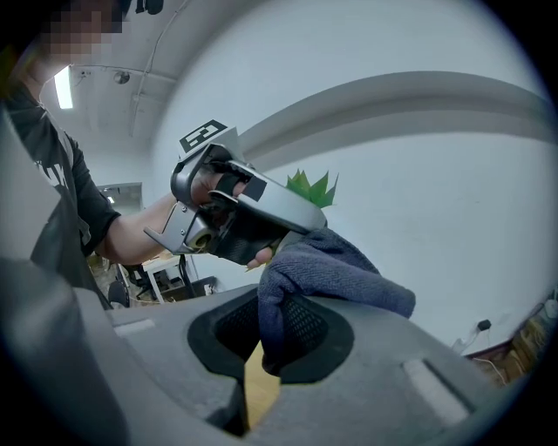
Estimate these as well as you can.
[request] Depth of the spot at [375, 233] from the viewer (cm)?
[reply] 44.7 centimeters
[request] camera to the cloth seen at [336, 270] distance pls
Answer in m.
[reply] 0.085 meters
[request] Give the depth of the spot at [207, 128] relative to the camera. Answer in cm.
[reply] 12.2 centimeters
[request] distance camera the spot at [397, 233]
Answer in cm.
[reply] 39.9 centimeters
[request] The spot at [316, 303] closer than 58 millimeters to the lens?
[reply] Nope
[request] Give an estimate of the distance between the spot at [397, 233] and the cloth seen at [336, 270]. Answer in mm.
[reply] 520 millimeters
